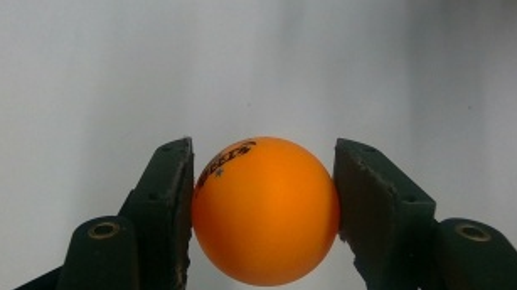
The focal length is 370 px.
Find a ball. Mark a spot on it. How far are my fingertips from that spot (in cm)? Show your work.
Where the fingertips would meet: pixel (263, 169), depth ≈ 11.4 cm
Ball: pixel (265, 211), depth ≈ 7.4 cm
Ahead = object depth - fingertip depth = 7.4 - 11.4 = -4.0 cm
Right of the fingertips ≈ -0.3 cm
Down from the fingertips ≈ 0.6 cm
Straight-line distance = sqrt(ahead^2 + right^2 + down^2) = sqrt((-4.0)^2 + (-0.3)^2 + 0.6^2) = 4.1 cm
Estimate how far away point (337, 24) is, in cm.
25.1
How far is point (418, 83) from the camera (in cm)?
23.2
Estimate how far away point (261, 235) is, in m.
0.074
